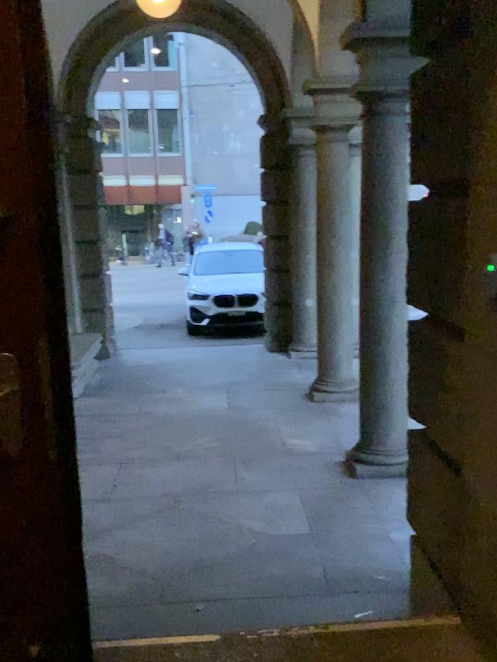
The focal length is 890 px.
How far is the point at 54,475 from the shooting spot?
219cm

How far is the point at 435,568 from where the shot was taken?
3.77 metres

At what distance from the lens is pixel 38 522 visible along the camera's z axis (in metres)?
2.19

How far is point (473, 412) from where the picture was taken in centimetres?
285

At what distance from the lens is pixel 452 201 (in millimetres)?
3148

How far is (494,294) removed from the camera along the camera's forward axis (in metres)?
2.61

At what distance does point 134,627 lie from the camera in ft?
14.8

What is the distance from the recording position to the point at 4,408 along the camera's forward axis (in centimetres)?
215
